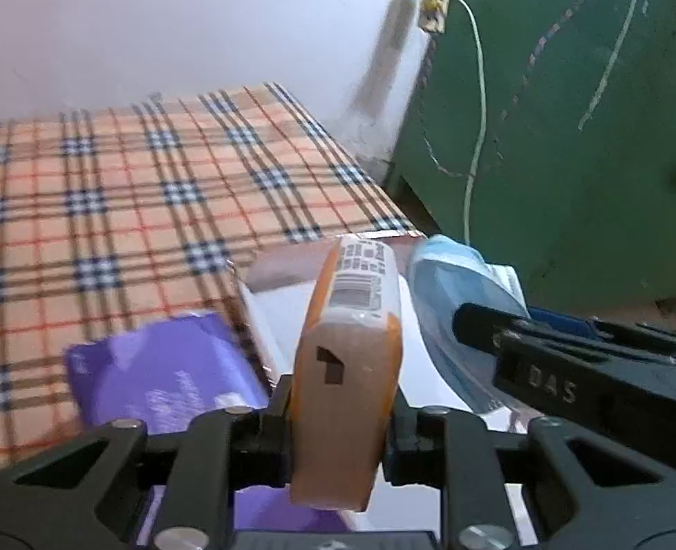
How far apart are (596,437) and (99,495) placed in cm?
8.7

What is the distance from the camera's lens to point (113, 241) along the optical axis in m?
0.419

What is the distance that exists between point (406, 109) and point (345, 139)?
0.592 ft

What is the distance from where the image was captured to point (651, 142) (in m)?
0.758

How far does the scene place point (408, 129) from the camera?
1.279m

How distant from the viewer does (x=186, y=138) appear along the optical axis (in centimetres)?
56.5

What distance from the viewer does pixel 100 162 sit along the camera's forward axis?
1.606 feet

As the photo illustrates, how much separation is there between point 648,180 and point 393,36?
676 mm

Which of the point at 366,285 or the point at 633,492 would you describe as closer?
the point at 633,492

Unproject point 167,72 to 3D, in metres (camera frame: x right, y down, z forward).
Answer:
(-0.367, -0.435, 1.012)

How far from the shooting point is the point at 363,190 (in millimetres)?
570

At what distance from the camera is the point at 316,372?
0.347ft

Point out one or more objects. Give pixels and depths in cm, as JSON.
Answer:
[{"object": "bed", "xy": [62, 226], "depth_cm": 41.2}]

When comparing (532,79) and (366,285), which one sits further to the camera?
(532,79)

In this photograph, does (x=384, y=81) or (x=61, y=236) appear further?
(x=384, y=81)

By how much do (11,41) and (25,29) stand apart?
40mm

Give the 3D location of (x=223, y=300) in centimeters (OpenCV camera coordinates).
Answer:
(-9.1, 2.0, 40.5)

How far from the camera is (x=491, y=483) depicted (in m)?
0.074
